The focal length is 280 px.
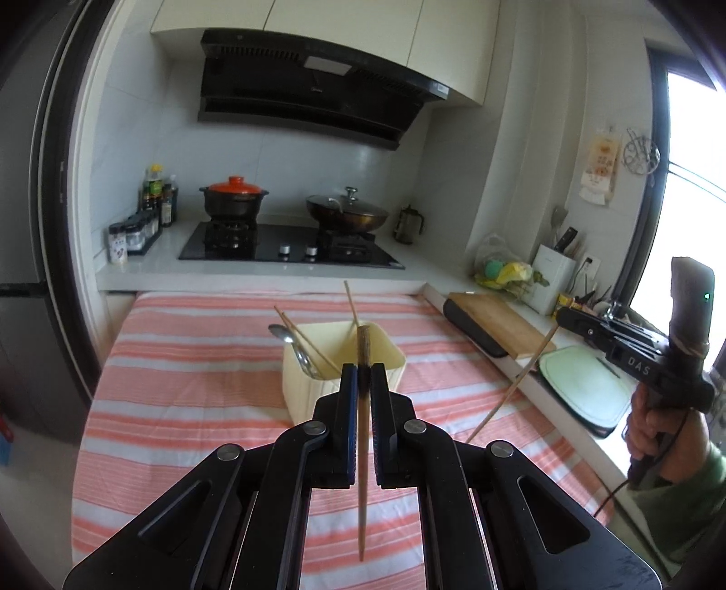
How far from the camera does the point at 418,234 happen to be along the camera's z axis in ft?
4.36

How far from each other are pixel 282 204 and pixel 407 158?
659 mm

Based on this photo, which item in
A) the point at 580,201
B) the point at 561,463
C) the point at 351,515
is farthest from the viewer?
the point at 580,201

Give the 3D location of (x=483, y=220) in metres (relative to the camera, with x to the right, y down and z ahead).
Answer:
(0.485, -0.317, 1.010)

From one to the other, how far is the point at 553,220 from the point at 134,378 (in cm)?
139.6

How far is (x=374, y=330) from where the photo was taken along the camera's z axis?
18.77 inches

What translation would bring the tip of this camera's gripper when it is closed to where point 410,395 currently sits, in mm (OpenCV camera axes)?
(94, 145, 377)

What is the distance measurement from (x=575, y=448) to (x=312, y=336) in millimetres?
593

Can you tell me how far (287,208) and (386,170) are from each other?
517 mm

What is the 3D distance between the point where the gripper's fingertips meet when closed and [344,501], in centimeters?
28.5

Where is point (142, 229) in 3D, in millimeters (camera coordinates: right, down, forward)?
(-670, -219, 649)

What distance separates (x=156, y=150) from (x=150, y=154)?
0.195ft

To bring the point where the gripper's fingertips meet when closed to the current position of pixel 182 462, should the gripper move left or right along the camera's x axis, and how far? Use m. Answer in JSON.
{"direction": "left", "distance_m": 0.242}

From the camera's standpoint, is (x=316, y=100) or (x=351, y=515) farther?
(x=316, y=100)

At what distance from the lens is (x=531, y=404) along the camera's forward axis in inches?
21.29

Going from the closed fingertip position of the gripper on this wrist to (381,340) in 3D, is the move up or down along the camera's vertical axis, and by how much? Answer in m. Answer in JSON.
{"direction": "down", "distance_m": 0.030}

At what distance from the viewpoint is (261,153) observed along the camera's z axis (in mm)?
1029

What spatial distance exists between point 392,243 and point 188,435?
45.63 inches

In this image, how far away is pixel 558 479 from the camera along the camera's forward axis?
1.130 feet

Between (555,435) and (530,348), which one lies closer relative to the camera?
(555,435)

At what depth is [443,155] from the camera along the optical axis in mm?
1133

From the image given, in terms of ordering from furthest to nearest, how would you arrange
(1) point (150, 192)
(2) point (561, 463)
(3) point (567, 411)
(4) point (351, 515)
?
(1) point (150, 192)
(3) point (567, 411)
(2) point (561, 463)
(4) point (351, 515)

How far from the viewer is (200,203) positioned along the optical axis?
1019 mm

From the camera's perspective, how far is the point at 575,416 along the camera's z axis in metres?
0.42

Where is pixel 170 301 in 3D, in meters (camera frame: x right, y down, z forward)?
(-0.473, 0.001, 0.582)

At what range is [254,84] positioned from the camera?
28.99 inches

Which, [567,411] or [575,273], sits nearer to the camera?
[567,411]
